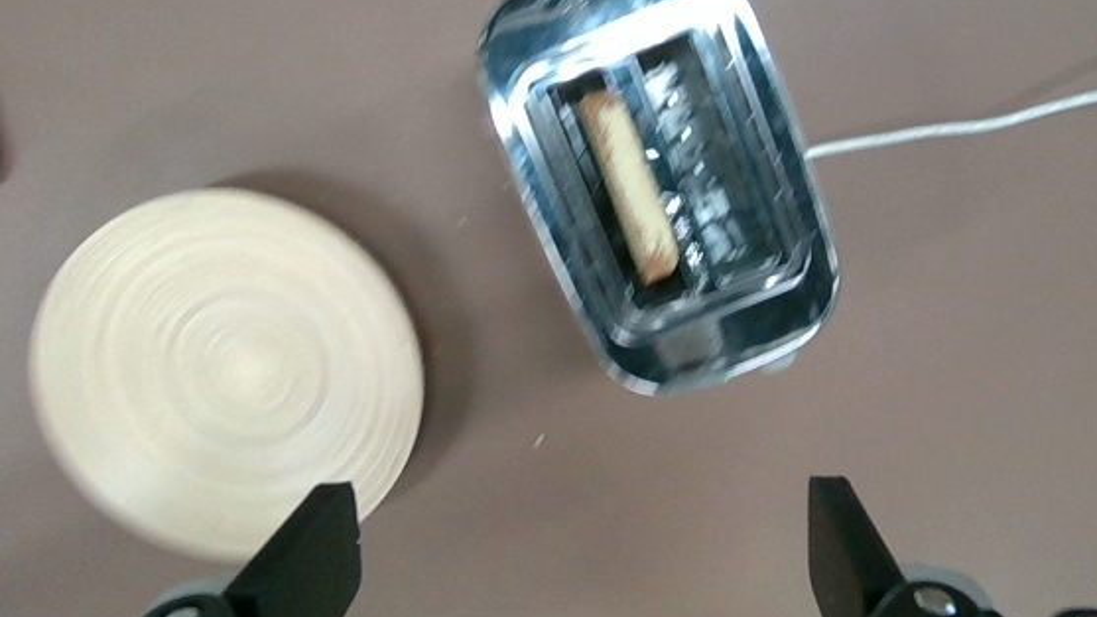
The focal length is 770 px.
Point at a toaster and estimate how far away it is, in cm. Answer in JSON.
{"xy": [769, 282], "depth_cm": 43.1}
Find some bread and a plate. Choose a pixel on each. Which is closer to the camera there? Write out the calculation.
Bread: at (631, 184), depth: about 41.4 cm
Plate: at (227, 371), depth: about 61.4 cm
Compare the depths: 41.4 < 61.4
Closer to the camera: bread
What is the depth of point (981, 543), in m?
0.652
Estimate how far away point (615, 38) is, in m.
0.406
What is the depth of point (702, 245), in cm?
43.2
